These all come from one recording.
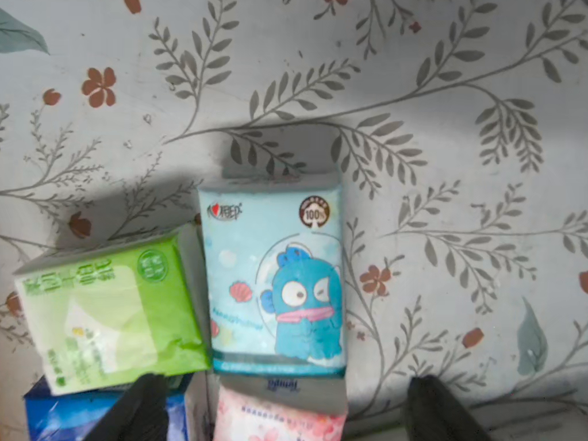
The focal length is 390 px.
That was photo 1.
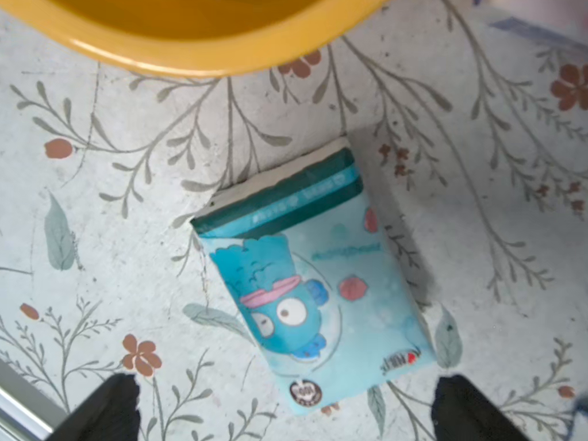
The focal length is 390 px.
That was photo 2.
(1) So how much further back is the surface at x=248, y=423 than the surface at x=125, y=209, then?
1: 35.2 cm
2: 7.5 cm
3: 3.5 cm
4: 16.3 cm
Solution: 3
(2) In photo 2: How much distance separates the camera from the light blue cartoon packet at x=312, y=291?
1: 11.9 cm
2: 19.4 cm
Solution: 1
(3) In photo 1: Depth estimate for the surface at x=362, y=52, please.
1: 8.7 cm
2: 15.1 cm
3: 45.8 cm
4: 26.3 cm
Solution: 2
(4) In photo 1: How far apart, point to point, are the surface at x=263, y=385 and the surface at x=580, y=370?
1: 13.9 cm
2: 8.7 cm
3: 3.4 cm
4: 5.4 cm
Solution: 1
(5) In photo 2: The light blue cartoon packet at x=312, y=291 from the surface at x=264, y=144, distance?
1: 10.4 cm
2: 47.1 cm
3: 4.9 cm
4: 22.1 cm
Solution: 3
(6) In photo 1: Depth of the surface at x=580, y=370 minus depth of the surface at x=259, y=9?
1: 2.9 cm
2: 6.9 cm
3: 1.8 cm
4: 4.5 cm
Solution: 1
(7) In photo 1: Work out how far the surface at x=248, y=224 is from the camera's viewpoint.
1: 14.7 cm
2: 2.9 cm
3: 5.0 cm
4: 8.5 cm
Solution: 1
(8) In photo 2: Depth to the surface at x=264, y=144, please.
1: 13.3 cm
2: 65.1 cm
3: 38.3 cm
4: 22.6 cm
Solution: 1
